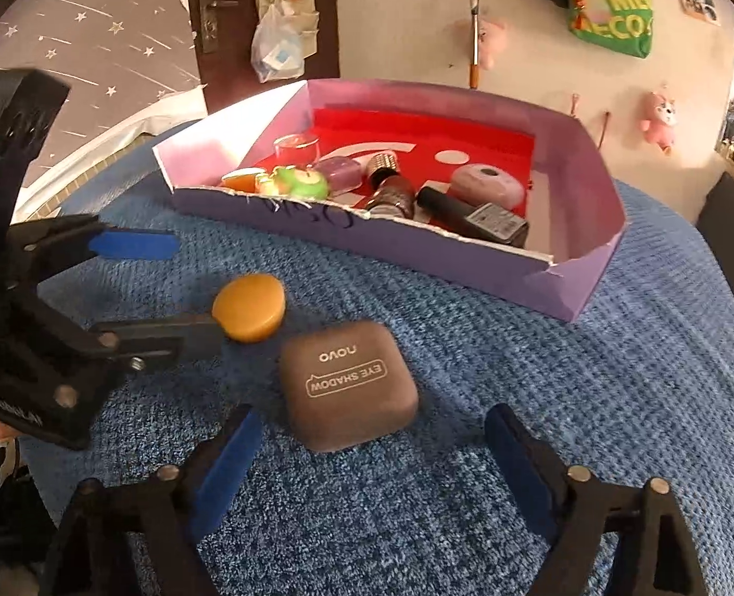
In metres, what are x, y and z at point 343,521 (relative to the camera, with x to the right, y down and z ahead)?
(-0.009, 0.078, 0.092)

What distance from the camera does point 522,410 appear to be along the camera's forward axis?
11.7 cm

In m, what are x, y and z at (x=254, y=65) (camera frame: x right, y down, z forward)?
(-0.373, -0.783, 0.806)

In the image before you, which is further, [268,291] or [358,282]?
[358,282]

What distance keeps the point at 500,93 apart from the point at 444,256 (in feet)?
4.290

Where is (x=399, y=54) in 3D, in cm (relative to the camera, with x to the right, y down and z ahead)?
(13.4, -108.6, 110.6)

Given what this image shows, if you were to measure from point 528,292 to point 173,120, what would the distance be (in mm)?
891

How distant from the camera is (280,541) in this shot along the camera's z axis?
8.6cm

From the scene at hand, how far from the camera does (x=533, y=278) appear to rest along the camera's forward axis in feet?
0.440

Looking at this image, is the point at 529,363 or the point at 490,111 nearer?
the point at 529,363

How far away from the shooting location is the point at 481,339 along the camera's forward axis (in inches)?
5.61

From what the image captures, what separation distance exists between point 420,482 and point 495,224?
0.463 feet

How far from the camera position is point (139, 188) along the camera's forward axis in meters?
0.311

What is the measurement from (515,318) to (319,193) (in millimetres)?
138

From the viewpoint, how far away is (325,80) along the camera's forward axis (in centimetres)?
31.8

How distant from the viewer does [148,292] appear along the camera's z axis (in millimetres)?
179

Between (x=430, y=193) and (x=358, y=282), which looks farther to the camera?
(x=430, y=193)

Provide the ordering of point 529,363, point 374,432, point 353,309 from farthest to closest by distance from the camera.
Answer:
point 353,309, point 529,363, point 374,432

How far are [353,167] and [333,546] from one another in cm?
23.7

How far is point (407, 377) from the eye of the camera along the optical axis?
0.370 ft

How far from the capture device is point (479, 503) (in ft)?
0.303

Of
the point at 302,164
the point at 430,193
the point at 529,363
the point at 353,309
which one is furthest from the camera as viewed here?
the point at 302,164

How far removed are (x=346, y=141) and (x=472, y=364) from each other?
0.283 metres
